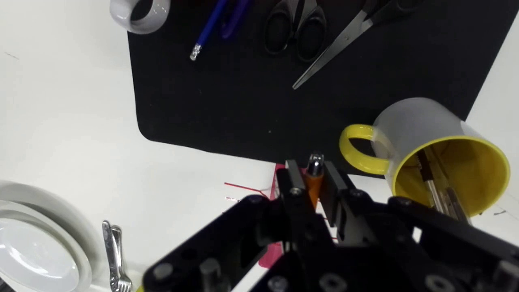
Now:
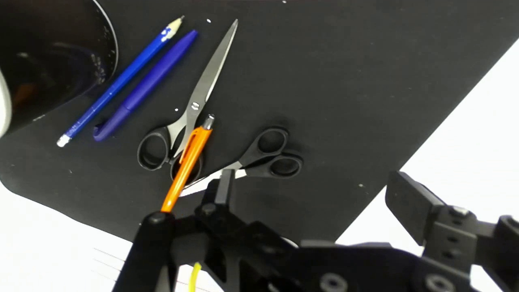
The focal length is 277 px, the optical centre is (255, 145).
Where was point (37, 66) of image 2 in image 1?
out of view
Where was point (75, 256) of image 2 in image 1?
[208, 198]
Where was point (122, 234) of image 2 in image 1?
[252, 152]
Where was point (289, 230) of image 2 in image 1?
[427, 83]
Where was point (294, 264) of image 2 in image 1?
on the gripper
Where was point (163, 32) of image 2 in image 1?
out of view
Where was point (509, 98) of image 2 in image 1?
out of view
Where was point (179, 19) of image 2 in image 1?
out of view
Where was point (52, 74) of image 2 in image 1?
out of view
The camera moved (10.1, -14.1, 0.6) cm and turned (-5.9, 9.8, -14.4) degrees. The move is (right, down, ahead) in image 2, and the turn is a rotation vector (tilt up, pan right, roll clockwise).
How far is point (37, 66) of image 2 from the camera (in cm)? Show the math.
Same point in image 1: out of view, so can't triangulate
Depth ≈ 15.3 cm
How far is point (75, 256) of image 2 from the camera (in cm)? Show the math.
Same point in image 1: (208, 198)
Lens distortion: small
Without the rotation = (208, 198) rotated by (5.9, -9.8, 14.4) degrees = (150, 151)
Shift in y = 151 - 256 = -105 px
Pixels from centre = 151 - 145 = 6 px
Depth = (focal length * move down - pixels from centre * move ahead) / shift = (277 * (-14.1) - 6 * 0.6) / (-105) = (-3905.7 - 3.6) / (-105) = -3909.3 / (-105) = 37.2 cm
